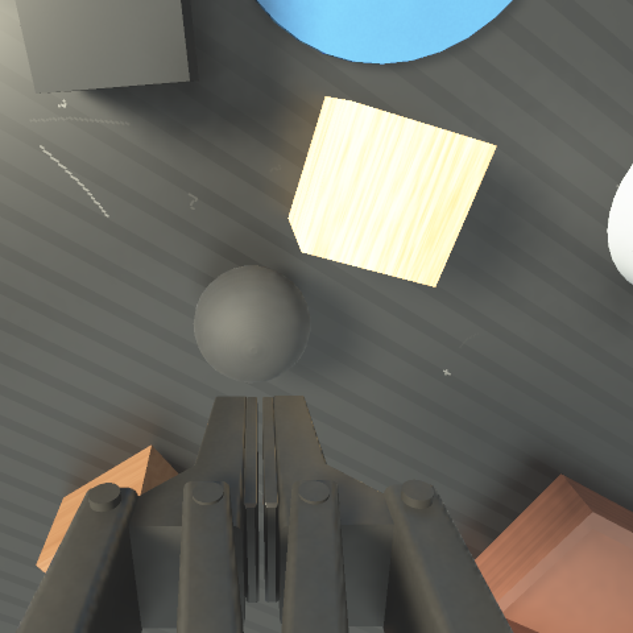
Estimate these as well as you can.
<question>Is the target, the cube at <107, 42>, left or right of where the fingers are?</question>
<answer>left</answer>
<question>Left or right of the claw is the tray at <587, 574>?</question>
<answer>right</answer>
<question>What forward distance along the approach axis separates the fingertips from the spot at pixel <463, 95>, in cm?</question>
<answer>8.6</answer>
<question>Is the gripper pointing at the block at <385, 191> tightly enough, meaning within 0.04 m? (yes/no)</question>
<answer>No</answer>
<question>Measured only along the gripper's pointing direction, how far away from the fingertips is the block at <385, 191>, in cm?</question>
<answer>4.6</answer>
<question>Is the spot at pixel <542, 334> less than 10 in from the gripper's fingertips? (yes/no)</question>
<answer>Yes</answer>
